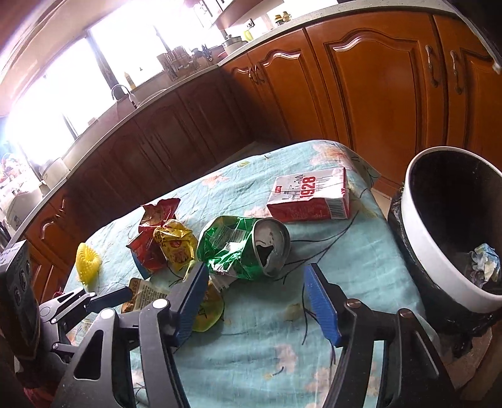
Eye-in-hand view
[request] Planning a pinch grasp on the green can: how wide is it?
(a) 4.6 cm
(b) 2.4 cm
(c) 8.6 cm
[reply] c
